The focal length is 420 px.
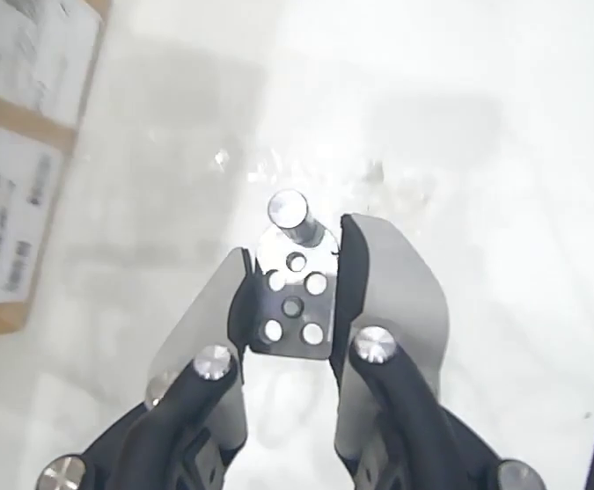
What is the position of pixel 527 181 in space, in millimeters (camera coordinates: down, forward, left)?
(-36, 226, -127)

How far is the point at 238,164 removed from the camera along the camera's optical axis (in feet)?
0.84

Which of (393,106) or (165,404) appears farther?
(393,106)

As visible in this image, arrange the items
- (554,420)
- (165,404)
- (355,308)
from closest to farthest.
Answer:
(165,404)
(355,308)
(554,420)

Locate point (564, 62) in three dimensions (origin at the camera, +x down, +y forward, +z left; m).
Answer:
(-0.103, 0.225, -0.150)

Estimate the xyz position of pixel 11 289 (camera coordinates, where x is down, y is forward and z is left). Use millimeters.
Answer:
(28, 258, 179)

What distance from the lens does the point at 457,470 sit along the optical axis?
0.213 feet

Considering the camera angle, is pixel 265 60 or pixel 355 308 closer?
pixel 355 308

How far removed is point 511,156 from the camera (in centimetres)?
22.8

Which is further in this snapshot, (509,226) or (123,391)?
(123,391)

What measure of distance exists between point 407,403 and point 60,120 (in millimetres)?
271

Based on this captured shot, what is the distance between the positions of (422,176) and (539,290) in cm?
9.0

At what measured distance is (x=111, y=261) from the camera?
269 millimetres

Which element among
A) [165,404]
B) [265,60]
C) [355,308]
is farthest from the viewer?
[265,60]

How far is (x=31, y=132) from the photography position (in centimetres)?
23.9

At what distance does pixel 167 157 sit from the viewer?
0.867ft

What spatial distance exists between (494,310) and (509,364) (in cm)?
3.1

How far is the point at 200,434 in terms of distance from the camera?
0.256ft

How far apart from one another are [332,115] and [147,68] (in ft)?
0.41

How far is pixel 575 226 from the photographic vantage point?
221 millimetres

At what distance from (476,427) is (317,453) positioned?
0.09 m

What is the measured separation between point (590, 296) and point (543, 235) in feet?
0.14

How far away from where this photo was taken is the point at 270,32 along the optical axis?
255 mm
